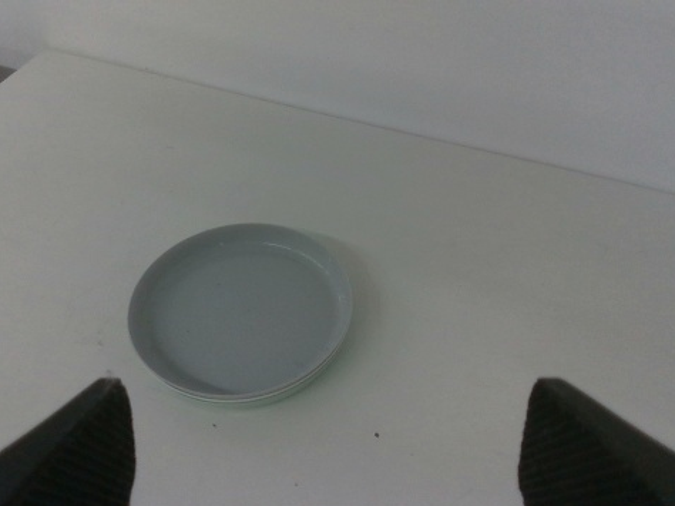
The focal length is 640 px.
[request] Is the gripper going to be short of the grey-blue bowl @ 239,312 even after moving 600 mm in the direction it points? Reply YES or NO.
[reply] NO
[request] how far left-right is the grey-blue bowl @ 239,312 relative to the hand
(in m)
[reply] 0.055 m to the left
